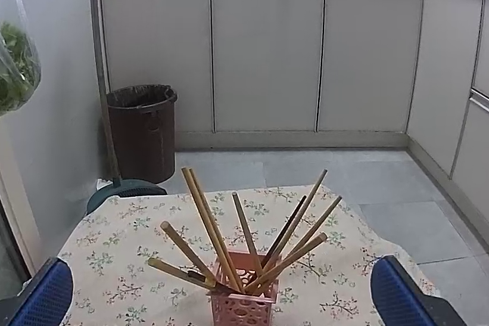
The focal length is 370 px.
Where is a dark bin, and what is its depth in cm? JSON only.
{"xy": [139, 112], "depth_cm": 112.9}
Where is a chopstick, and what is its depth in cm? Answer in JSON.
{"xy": [255, 260], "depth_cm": 43.4}
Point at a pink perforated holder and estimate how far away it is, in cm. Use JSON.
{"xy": [242, 316], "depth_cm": 40.2}
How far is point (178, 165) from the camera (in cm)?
140.9
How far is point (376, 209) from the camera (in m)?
1.12
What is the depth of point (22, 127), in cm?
74.3
